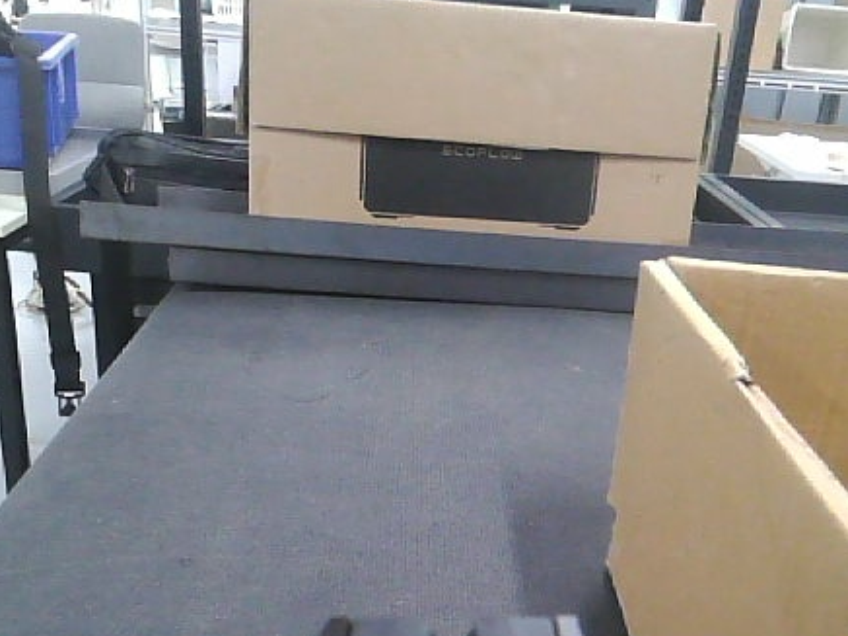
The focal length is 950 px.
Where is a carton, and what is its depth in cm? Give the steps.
Location: (440, 115)
Edges: (247, 99), (703, 137)
Span in pixels = √((703 − 247)² + (137 − 99)²) = 458 px
Actual span ≈ 46.6 cm
Distance from the camera = focal length × actual span ÷ span in pixels = 950 × 46.6 ÷ 458 = 96.7 cm
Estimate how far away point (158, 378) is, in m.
0.820
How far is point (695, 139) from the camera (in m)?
0.994
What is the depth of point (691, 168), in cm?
100.0
